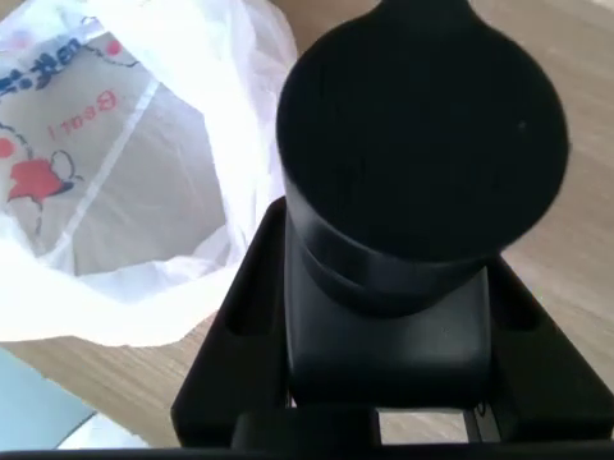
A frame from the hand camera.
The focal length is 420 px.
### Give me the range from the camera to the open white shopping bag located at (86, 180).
Looks like 364 millimetres.

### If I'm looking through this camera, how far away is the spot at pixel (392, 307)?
It's roughly 65 millimetres from the lens.

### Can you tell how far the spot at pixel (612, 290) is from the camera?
Estimated at 293 millimetres.

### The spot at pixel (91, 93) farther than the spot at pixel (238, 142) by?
That's about 108 millimetres.

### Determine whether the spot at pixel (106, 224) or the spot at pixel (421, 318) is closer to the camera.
the spot at pixel (421, 318)

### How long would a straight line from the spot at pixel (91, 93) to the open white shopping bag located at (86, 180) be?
Estimated: 77 millimetres.

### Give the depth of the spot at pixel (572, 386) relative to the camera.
69 millimetres.

